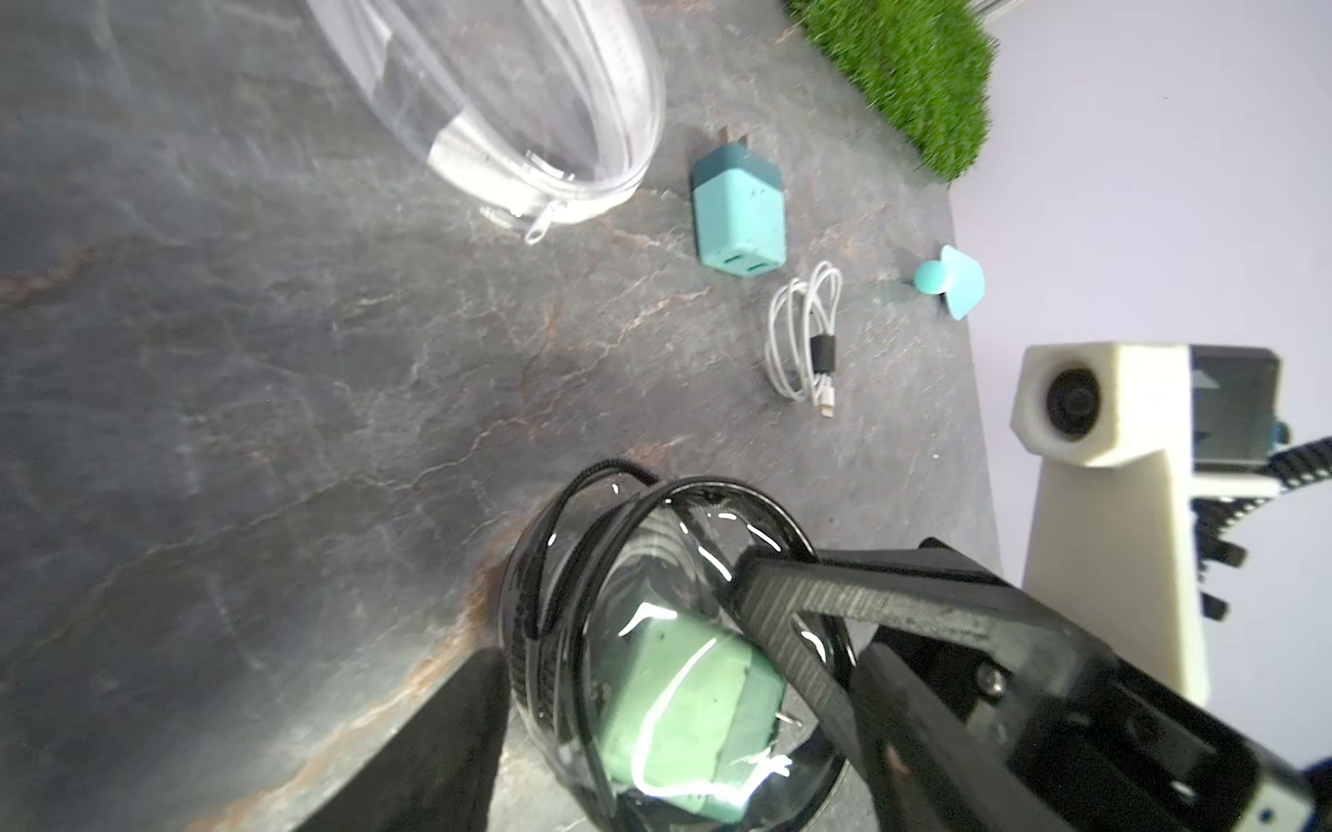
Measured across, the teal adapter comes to 44 mm.
